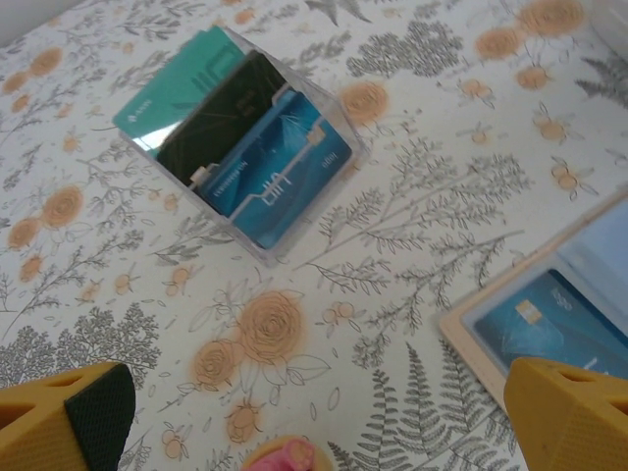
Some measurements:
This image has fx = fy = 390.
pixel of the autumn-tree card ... no autumn-tree card in view
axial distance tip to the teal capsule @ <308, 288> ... not in the image
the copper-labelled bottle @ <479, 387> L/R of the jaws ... not in the image
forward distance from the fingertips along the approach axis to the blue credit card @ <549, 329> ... 0.087 meters
